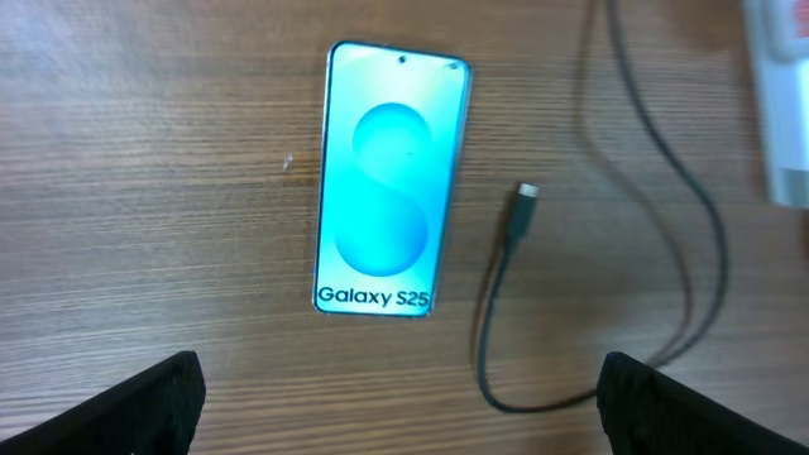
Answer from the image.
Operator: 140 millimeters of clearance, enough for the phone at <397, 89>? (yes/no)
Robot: Yes
